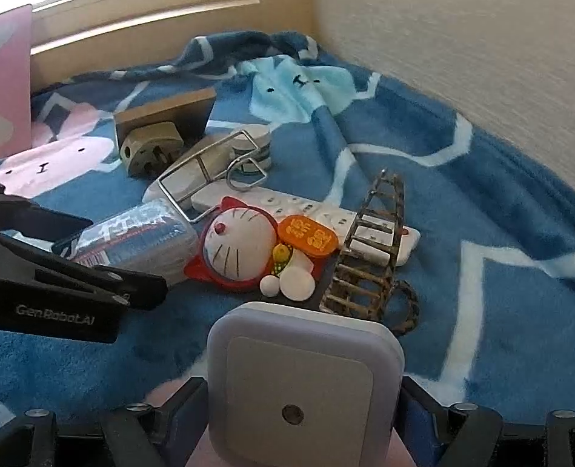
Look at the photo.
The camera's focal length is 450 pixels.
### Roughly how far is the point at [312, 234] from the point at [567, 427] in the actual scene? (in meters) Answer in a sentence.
The distance of the point at [312, 234] from the point at [567, 427] is about 0.167 meters.

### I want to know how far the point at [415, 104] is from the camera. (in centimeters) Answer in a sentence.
The camera is separated from the point at [415, 104] by 38.2 centimeters.

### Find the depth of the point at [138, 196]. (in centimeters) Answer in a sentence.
The point at [138, 196] sits 34.0 centimeters from the camera.

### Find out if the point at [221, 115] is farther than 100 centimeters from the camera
no

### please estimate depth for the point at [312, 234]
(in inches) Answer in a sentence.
The camera sees the point at [312, 234] at a depth of 9.0 inches.

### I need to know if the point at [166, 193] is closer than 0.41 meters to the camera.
yes

